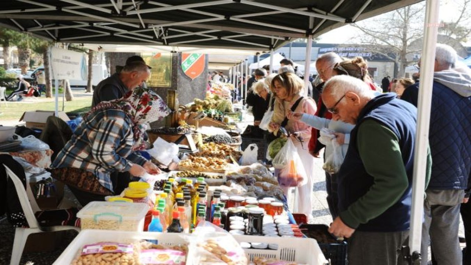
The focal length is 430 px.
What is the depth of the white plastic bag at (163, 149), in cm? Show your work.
Endpoints: (153, 142), (178, 161)
Physical size ≈ 29.5 cm
Size in pixels = sqrt((178 - 153)^2 + (161 - 142)^2) = 31 px
Depth = focal length * physical size / size in pixels = 430 * 29.5 / 31 = 409.2 cm
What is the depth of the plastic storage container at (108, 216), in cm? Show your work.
Endpoints: (77, 214), (145, 217)
Physical size ≈ 33.0 cm
Size in pixels = sqrt((145 - 77)^2 + (217 - 214)^2) = 68 px
Depth = focal length * physical size / size in pixels = 430 * 33.0 / 68 = 208.7 cm
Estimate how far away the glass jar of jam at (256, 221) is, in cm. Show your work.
Endpoints: (256, 207), (254, 235)
Physical size ≈ 16.3 cm
Size in pixels = sqrt((256 - 254)^2 + (235 - 207)^2) = 28 px
Depth = focal length * physical size / size in pixels = 430 * 16.3 / 28 = 250.3 cm
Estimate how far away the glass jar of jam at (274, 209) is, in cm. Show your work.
Endpoints: (267, 211), (282, 211)
Physical size ≈ 10.8 cm
Size in pixels = 282 - 267 = 15 px
Depth = focal length * physical size / size in pixels = 430 * 10.8 / 15 = 309.6 cm
